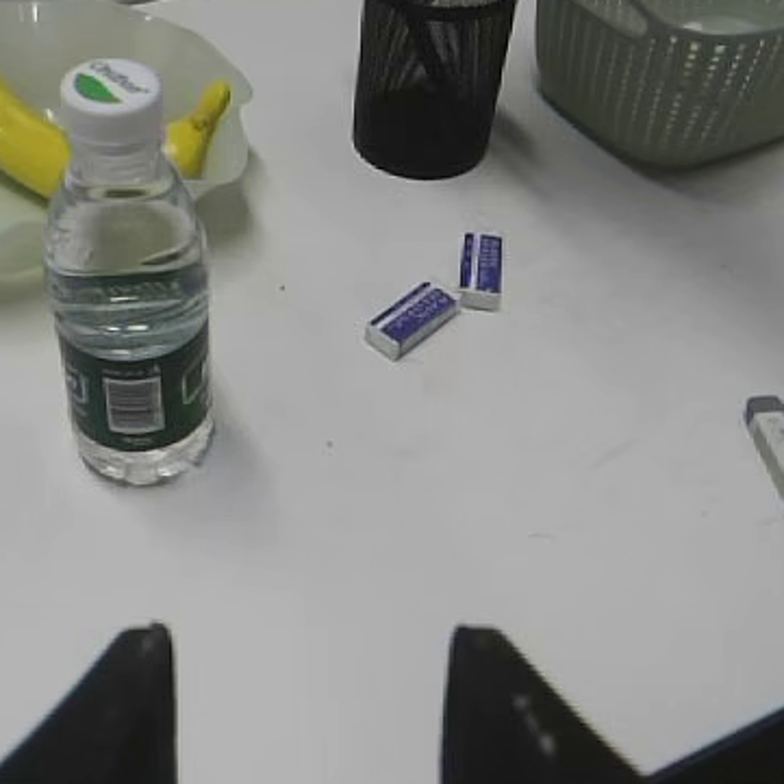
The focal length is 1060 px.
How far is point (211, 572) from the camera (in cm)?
41.3
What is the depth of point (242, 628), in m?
0.40
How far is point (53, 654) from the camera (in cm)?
38.8
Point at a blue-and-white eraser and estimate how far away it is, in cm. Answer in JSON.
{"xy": [481, 276], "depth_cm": 52.2}
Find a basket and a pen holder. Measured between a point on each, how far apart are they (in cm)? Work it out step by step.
Basket: at (691, 48), depth ≈ 53.0 cm
Pen holder: at (431, 64), depth ≈ 53.8 cm
Difference in the image plane ≈ 12.7 cm
Depth difference = 53.8 - 53.0 = 0.8 cm
Distance = sqrt(difference in the image plane^2 + depth difference^2) = sqrt(12.7^2 + 0.8^2) = 12.7 cm
